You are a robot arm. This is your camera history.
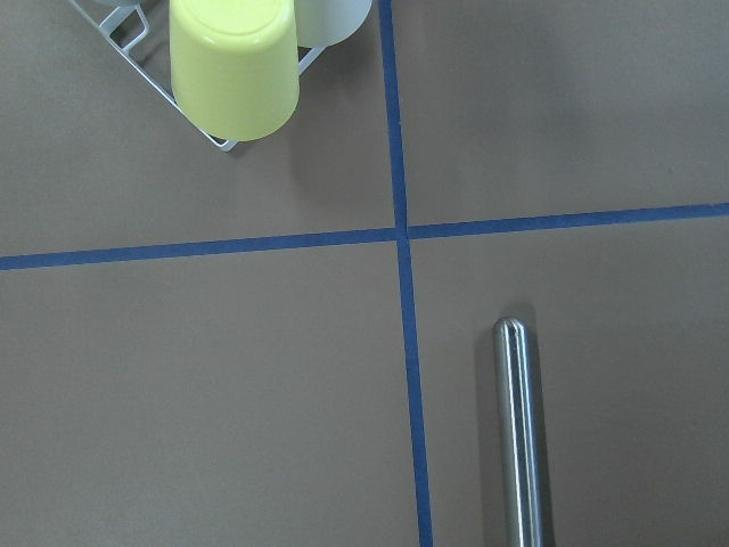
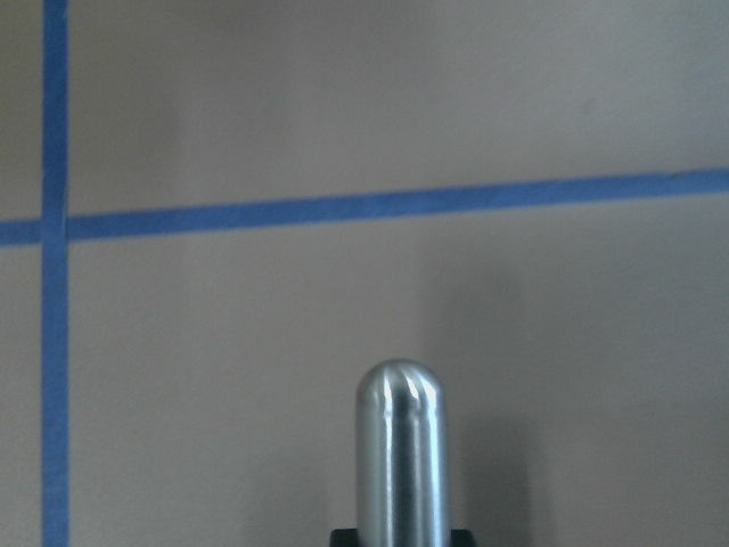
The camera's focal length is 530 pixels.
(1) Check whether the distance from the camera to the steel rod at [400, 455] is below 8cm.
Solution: no
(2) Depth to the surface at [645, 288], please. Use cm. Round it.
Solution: 19cm
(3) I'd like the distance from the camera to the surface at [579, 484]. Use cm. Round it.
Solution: 18cm
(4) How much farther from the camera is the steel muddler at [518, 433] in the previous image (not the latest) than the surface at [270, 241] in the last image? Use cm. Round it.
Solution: 19cm
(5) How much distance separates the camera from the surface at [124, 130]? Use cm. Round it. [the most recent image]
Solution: 19cm
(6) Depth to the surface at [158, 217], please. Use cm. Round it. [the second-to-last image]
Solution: 40cm
